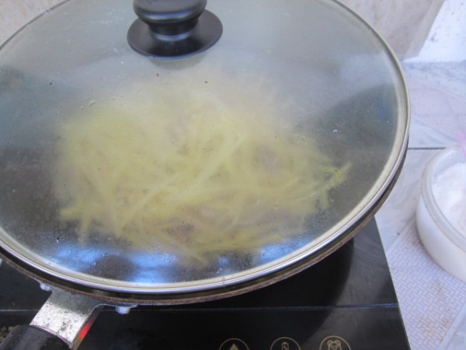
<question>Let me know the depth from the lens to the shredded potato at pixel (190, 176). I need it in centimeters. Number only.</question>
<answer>42.3</answer>
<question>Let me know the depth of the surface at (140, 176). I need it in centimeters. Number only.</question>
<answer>42.3</answer>
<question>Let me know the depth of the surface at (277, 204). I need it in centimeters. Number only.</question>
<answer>41.9</answer>
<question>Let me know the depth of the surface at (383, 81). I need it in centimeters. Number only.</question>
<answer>48.0</answer>
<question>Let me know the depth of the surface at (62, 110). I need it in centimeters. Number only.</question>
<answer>45.5</answer>
